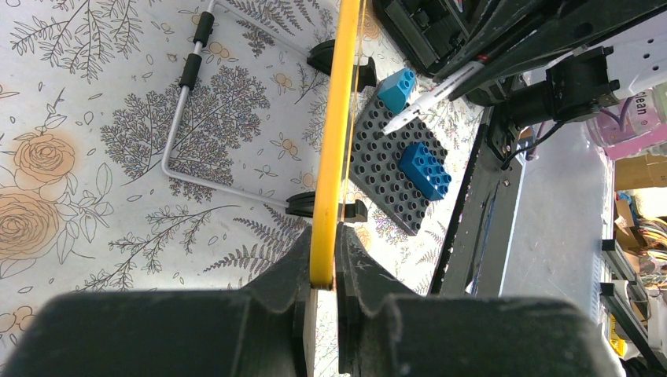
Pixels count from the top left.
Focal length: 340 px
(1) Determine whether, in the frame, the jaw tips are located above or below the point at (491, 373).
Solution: The jaw tips appear above the point at (491, 373) in the frame.
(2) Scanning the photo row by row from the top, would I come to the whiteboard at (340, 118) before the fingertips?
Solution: Yes.
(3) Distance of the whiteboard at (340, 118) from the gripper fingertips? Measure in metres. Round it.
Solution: Looks like 0.06 metres.
